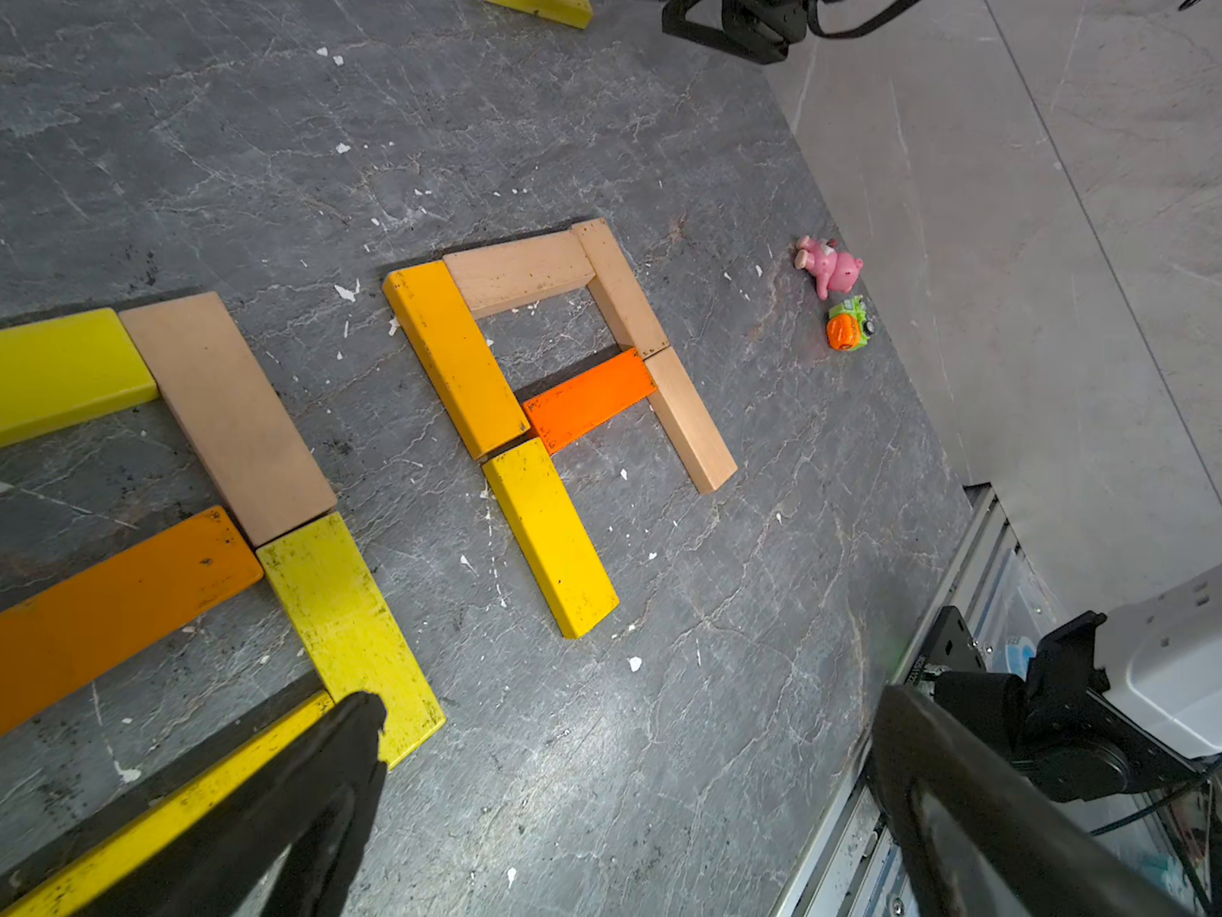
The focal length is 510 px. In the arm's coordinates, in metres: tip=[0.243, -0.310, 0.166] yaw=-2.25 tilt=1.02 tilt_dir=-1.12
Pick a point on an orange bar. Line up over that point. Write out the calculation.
Orange bar: at (46, 654)
Going straight down, the gripper lands at: (430, 703)
Gap right in the image: about -0.110 m
Gap up in the image: about 0.014 m
Image right, in the arm's axes = (cos(yaw), sin(yaw)) = (cos(-2.25), sin(-2.25)) = (-0.628, -0.778)
Image up, in the arm's axes = (-sin(yaw), cos(yaw)) = (0.778, -0.628)
Move = gap right * image right + gap up * image up = -0.110 * (-0.628, -0.778) + 0.014 * (0.778, -0.628) = (0.080, 0.077) m
Target = tip + move = (0.243, -0.310) + (0.080, 0.077) = (0.323, -0.233) m
Length of the move = sqrt(0.080^2 + 0.077^2) = 0.111 m
Already lined up (within 0.02 m)? 0.111 >= 0.02, so no
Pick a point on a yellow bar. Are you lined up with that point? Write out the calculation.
Yellow bar: at (315, 568)
Going straight down, the gripper lands at: (430, 703)
Gap right in the image: about -0.048 m
Gap up in the image: about 0.044 m
Image right, in the arm's axes = (cos(yaw), sin(yaw)) = (cos(-2.25), sin(-2.25)) = (-0.628, -0.778)
Image up, in the arm's axes = (-sin(yaw), cos(yaw)) = (0.778, -0.628)
Move = gap right * image right + gap up * image up = -0.048 * (-0.628, -0.778) + 0.044 * (0.778, -0.628) = (0.064, 0.010) m
Target = tip + move = (0.243, -0.310) + (0.064, 0.010) = (0.307, -0.300) m
Length of the move = sqrt(0.064^2 + 0.010^2) = 0.065 m
Lined up (within 0.02 m)? 0.065 >= 0.02, so no
